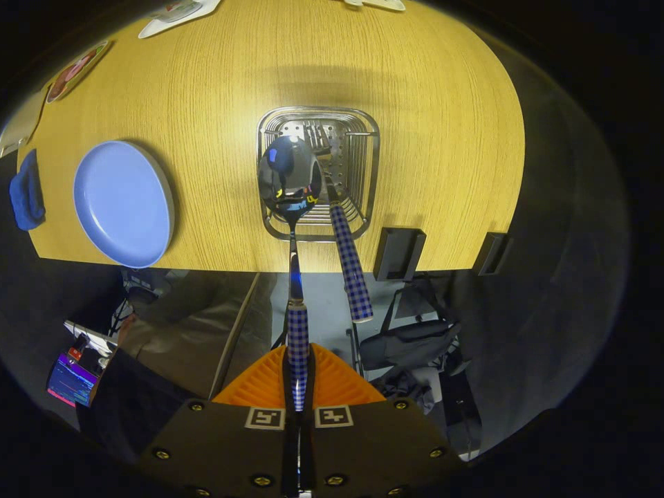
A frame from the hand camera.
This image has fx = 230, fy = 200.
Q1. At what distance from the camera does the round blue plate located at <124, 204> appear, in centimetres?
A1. Roughly 22 centimetres.

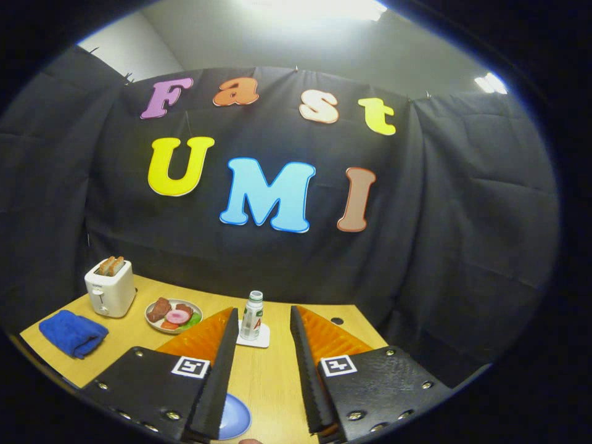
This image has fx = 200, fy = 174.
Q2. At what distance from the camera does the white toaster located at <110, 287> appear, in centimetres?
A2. Roughly 35 centimetres.

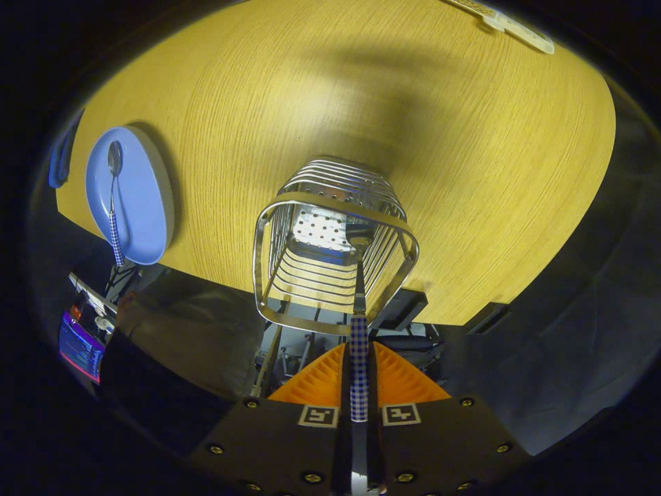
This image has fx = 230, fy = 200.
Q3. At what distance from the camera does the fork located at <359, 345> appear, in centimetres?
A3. Roughly 12 centimetres.

